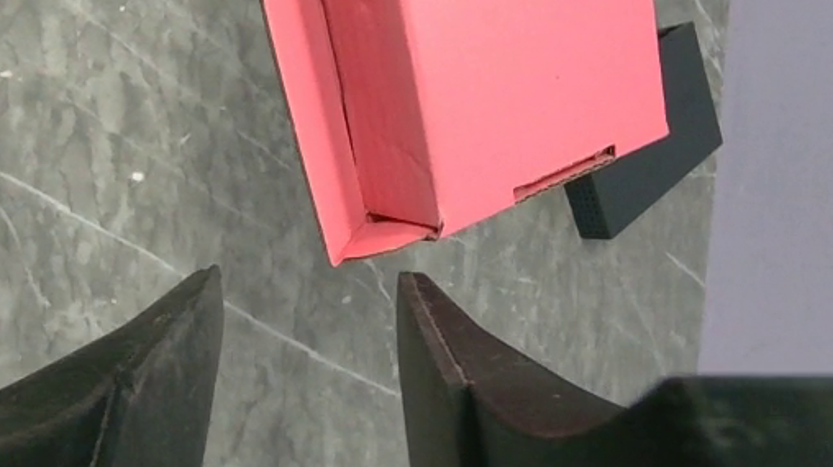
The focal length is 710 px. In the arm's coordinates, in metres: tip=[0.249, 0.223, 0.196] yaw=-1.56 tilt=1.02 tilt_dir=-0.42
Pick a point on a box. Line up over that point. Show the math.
Box: at (466, 9)
Where the gripper would land: (80, 249)
Gap right in the image: about 0.021 m
Gap up in the image: about 0.057 m
Image right, in the arm's axes = (cos(yaw), sin(yaw)) = (cos(-1.56), sin(-1.56)) = (0.011, -1.000)
Image up, in the arm's axes = (-sin(yaw), cos(yaw)) = (1.000, 0.011)
Move = gap right * image right + gap up * image up = 0.021 * (0.011, -1.000) + 0.057 * (1.000, 0.011) = (0.057, -0.020) m
Goal = tip + move = (0.249, 0.223) + (0.057, -0.020) = (0.306, 0.203) m
Length of the move = sqrt(0.057^2 + (-0.020)^2) = 0.060 m
Lined up before the move (within 0.02 m)? 0.060 >= 0.02, so no
